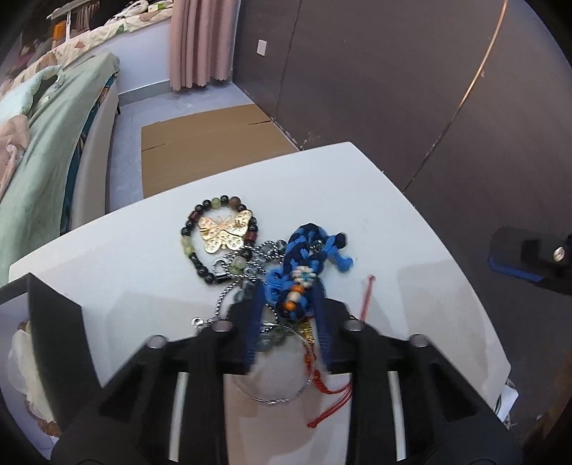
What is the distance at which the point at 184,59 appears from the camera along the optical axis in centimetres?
94.2

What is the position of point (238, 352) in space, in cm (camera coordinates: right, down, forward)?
(-1.7, 4.2, 6.6)

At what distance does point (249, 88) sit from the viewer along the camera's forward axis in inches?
46.31

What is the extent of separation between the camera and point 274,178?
200 millimetres

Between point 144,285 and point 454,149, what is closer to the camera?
point 144,285

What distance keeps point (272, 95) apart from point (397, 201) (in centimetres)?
105.0

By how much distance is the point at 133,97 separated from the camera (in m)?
1.046

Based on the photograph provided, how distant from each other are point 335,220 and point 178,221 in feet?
0.426

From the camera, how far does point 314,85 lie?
73.0 centimetres

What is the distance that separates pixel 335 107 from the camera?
0.693m

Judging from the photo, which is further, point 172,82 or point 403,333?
point 172,82

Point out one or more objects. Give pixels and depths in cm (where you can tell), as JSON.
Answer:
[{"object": "dark bead bracelet", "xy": [200, 247]}, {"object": "silver bangle", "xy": [275, 386]}, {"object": "silver chain", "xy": [247, 272]}, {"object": "red cord bracelet", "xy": [317, 382]}, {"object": "white table", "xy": [143, 272], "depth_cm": 13.1}, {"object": "gold butterfly charm", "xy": [225, 231], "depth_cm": 15.7}]

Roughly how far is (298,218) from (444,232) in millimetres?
538

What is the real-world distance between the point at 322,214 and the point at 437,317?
0.467 ft

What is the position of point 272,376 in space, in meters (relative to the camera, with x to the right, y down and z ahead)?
(-0.009, 0.090, 0.113)

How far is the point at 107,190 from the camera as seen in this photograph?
2.128ft

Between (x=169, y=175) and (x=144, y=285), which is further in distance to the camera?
(x=169, y=175)

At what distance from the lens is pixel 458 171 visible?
0.411m
